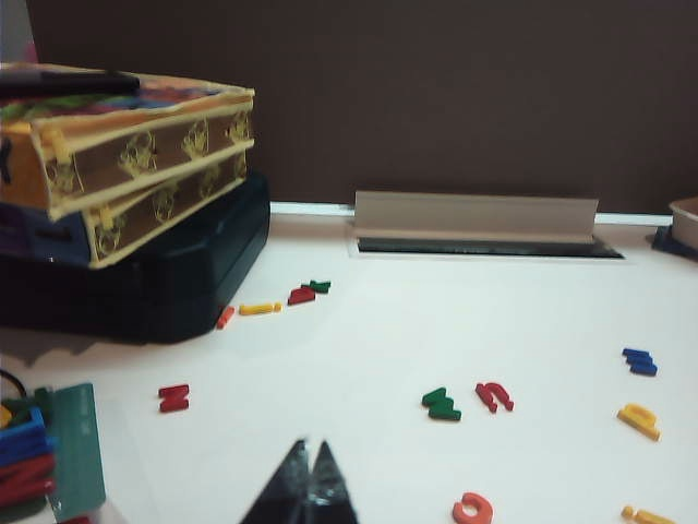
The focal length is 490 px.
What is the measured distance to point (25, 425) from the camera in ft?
0.98

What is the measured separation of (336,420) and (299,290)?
0.19 m

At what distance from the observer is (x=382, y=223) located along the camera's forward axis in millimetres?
727

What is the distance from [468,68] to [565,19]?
0.14 metres

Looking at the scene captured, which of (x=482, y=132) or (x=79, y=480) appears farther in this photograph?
(x=482, y=132)

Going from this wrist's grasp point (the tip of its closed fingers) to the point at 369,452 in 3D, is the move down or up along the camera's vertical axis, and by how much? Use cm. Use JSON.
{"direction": "down", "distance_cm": 9.3}

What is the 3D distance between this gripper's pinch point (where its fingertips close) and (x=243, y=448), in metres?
0.27

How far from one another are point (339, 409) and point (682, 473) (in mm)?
245

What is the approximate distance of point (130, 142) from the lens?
0.37m

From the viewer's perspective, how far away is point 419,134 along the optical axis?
28.13 inches

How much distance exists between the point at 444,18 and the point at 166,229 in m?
0.45

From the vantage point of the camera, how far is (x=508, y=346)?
0.47 m

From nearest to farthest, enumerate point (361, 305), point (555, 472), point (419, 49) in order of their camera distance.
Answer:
1. point (555, 472)
2. point (361, 305)
3. point (419, 49)

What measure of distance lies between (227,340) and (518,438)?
260mm

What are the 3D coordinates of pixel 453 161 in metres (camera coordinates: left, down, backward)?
(-0.141, -0.152, -0.734)

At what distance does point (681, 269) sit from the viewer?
66.0 cm

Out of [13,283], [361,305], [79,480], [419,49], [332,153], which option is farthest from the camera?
[332,153]

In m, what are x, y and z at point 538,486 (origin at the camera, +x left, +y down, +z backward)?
(-0.118, 0.147, -0.328)

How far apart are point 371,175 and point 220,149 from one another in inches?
11.47

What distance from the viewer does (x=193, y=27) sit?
2.097ft

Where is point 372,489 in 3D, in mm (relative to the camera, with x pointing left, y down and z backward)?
(-9, 145, -318)

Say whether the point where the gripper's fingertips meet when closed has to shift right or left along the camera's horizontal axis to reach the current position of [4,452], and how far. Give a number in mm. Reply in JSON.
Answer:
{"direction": "left", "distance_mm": 190}

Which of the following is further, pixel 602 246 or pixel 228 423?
pixel 602 246

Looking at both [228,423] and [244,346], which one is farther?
[244,346]

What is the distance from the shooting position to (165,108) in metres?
0.40

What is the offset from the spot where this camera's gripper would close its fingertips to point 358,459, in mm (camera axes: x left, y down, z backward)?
(-9, 96, -244)

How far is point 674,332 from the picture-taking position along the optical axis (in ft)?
1.69
